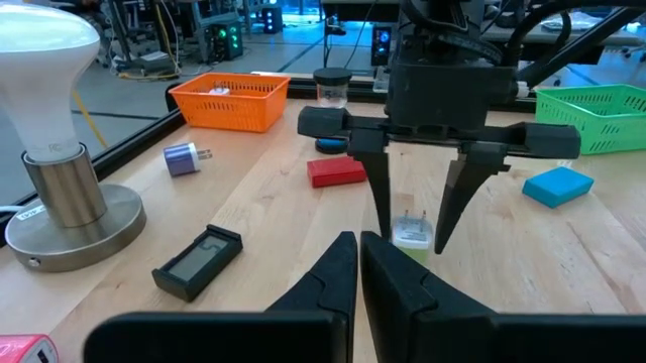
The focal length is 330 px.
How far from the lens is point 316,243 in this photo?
0.922 ft

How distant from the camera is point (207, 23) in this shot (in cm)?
363.7

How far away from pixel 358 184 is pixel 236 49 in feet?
13.499

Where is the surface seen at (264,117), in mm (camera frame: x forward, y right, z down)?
(456, -84, -95)

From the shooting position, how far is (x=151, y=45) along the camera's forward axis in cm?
383.1

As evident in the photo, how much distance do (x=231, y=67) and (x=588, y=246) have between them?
373.0cm

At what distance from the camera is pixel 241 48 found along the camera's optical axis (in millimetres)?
4102

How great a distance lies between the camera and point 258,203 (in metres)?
0.332

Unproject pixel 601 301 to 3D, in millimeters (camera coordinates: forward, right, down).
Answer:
(229, 195, 82)

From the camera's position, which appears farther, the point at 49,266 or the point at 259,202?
the point at 259,202

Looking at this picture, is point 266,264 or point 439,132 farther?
point 266,264

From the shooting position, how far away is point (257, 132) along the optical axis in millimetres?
473

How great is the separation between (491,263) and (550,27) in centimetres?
79.7

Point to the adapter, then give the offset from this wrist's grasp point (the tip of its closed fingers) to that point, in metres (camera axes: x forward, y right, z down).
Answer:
(411, 234), offset (0.133, 0.054, 0.017)

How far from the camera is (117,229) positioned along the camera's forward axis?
0.273 metres

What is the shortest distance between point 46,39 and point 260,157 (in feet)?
0.782

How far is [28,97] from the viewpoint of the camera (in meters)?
0.210

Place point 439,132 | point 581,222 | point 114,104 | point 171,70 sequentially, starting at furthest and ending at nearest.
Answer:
point 171,70 > point 114,104 > point 581,222 > point 439,132
